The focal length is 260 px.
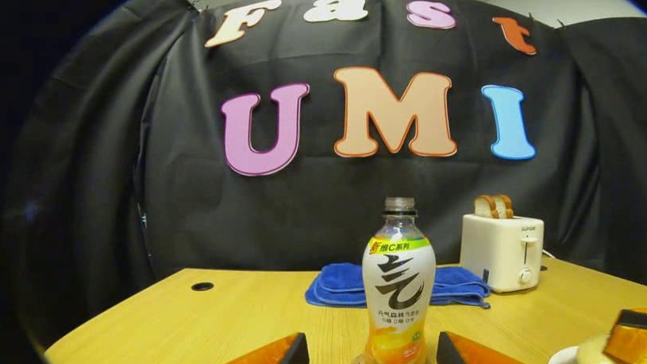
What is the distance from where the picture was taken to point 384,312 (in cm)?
16.8

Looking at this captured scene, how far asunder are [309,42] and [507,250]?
2.864ft

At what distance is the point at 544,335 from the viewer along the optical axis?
180 mm

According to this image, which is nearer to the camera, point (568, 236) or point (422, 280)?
point (422, 280)

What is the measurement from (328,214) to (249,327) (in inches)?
15.98

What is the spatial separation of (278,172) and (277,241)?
0.705ft

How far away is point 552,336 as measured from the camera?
0.17 metres

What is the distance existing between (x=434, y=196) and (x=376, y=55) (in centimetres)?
53.4

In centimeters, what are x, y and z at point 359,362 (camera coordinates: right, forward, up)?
(3.0, 21.3, -22.4)

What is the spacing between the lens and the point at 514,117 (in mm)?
650

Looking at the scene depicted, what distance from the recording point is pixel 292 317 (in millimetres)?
357

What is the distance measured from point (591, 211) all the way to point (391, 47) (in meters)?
0.99

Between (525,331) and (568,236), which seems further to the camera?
(568,236)

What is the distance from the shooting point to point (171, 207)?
666 millimetres

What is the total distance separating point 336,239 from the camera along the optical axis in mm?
667

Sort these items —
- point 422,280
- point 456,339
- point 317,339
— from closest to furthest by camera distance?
point 456,339 < point 422,280 < point 317,339

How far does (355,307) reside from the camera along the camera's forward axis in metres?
0.38

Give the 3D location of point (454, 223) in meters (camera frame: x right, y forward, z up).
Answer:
(0.364, 0.632, -0.124)

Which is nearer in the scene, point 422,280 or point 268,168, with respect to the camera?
point 422,280

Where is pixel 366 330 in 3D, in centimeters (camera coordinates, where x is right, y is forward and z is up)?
(5.4, 30.1, -23.8)

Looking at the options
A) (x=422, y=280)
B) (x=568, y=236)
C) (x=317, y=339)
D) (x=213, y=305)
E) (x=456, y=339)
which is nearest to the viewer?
(x=456, y=339)

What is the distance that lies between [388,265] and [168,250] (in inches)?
28.61

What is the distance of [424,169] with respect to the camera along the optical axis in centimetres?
65.1
